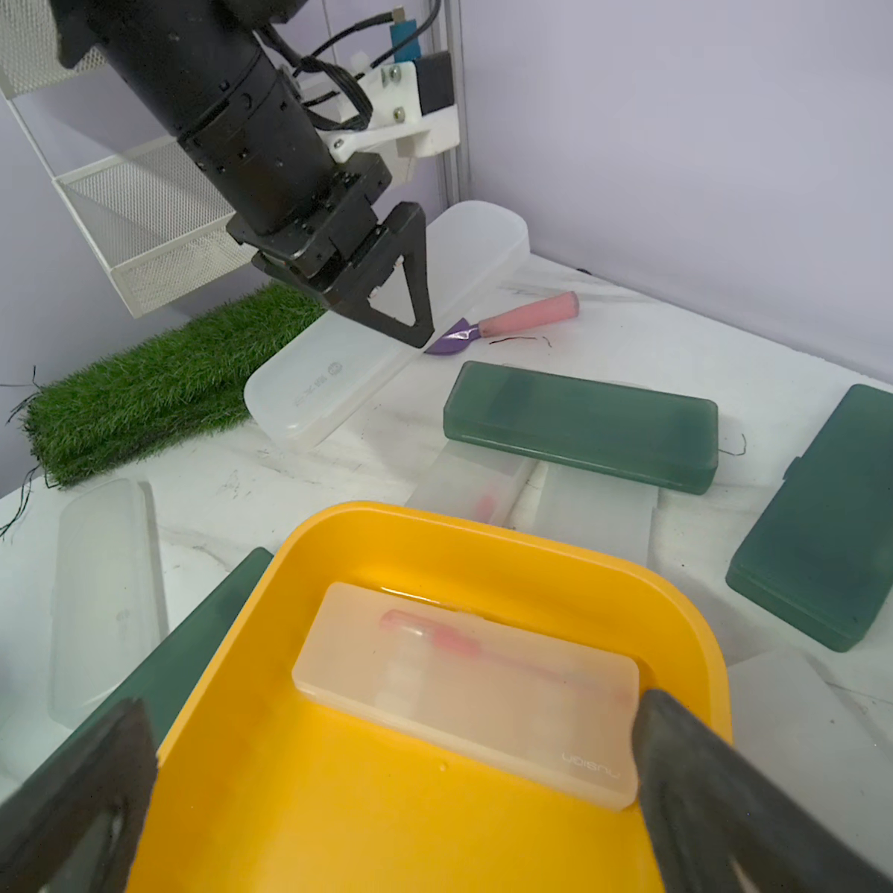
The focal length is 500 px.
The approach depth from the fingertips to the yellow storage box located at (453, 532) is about 7.5 inches.
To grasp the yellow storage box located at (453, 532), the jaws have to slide right.
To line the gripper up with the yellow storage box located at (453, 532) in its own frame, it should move 1.6 inches to the right and 4.0 inches down.
